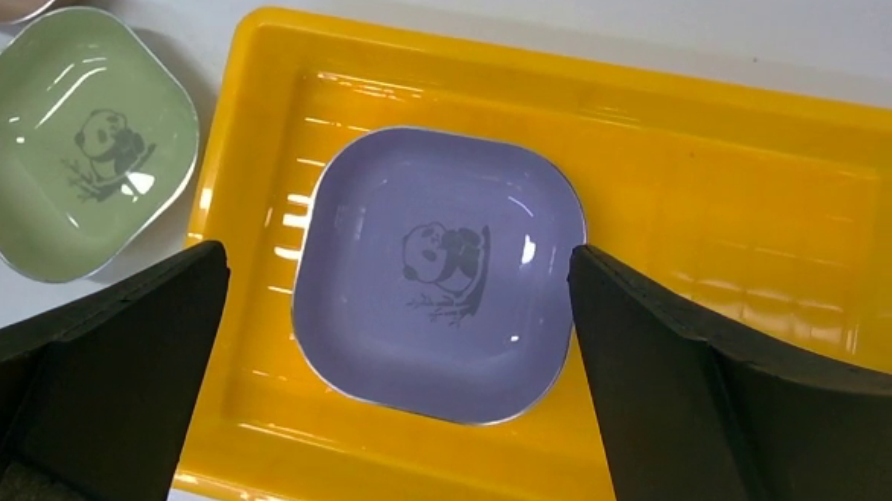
<question>whats the distance gripper tips -> the green plate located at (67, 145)
a: 31.9 cm
b: 15.1 cm</question>
<answer>a</answer>
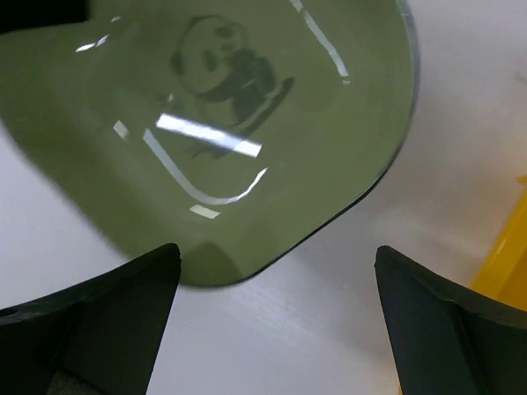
<question>whats the distance gripper tips -> the yellow bin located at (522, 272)
a: 7.5 cm
b: 11.0 cm
c: 5.1 cm
d: 16.2 cm</question>
<answer>d</answer>
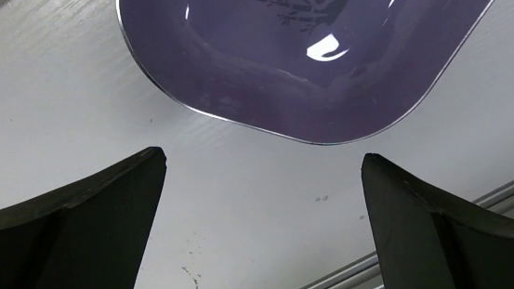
<question>whats the distance gripper tips -> the plate located at (301, 16)
a: 1.8 cm
b: 7.6 cm
c: 3.7 cm
d: 15.6 cm</question>
<answer>b</answer>
